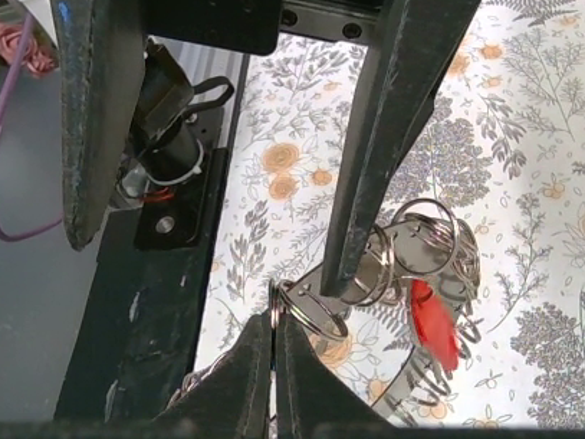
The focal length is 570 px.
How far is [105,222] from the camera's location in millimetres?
603

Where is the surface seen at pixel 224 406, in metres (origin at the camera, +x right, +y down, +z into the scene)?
(-0.010, 0.028, 0.083)

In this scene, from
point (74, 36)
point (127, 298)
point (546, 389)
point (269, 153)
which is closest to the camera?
point (74, 36)

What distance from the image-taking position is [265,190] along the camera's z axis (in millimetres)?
561

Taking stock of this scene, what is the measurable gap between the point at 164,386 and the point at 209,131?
0.290m

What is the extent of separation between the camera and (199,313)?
1.636 feet

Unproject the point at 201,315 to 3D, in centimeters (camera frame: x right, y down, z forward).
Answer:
(-8.1, 8.6, 49.8)

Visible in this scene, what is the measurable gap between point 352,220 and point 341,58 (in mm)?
557

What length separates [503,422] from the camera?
375mm

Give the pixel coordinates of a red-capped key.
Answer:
(434, 321)

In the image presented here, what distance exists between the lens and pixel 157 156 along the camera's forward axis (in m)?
0.554

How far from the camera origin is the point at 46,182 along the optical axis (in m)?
0.672

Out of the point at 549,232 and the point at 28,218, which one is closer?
the point at 549,232

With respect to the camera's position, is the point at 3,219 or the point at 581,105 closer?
the point at 581,105

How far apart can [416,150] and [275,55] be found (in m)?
0.242

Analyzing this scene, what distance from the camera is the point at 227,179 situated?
0.585 m

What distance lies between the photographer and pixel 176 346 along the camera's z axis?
1.584 ft

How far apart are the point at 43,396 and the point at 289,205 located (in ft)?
0.929
